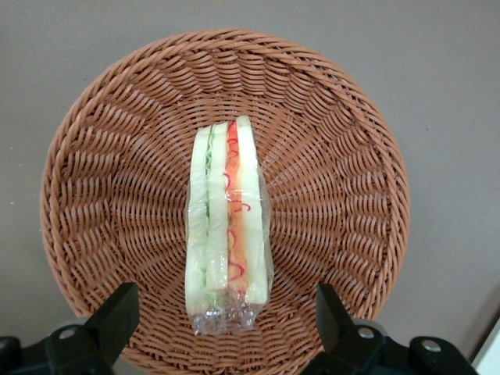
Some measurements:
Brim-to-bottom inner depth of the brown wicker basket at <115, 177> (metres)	0.05 m
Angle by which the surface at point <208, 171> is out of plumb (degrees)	45°
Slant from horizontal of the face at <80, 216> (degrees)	57°
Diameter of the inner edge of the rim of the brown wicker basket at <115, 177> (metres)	0.27 m
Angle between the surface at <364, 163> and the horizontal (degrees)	64°
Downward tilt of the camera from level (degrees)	82°
